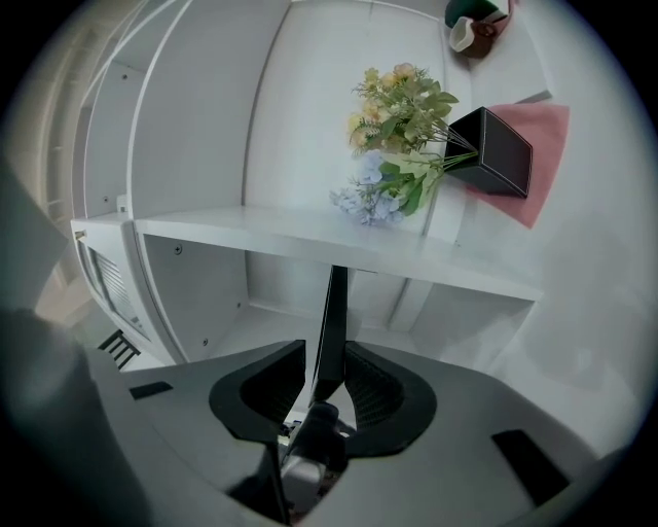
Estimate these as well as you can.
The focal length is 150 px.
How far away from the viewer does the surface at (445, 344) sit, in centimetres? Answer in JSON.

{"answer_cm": 26.0}

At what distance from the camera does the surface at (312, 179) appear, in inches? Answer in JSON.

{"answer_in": 12.0}

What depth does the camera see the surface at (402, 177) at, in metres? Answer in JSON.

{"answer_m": 0.200}

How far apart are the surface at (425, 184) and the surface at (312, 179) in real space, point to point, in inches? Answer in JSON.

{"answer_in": 8.7}

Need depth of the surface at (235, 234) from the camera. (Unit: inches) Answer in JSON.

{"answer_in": 3.9}

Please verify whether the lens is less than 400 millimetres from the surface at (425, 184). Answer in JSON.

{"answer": true}

